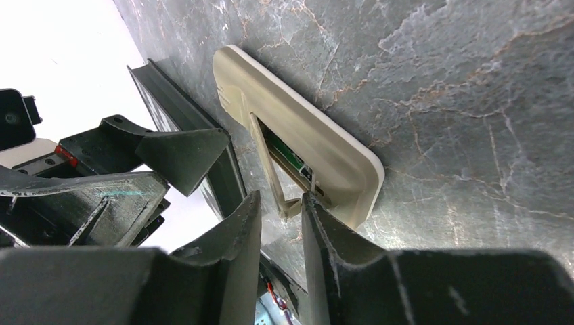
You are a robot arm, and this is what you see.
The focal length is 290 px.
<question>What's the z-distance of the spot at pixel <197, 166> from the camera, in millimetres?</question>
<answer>249</answer>
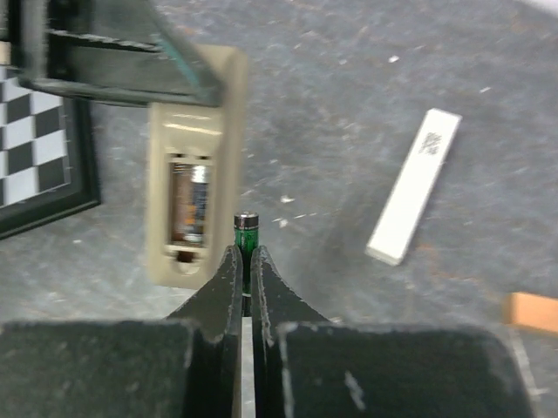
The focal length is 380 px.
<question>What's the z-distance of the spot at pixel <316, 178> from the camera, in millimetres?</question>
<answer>383</answer>
